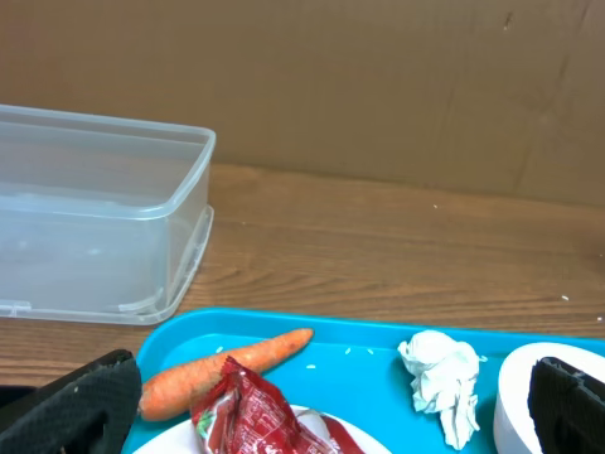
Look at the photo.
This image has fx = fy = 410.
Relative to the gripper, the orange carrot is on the left.
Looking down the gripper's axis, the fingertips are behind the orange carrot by 11 cm.
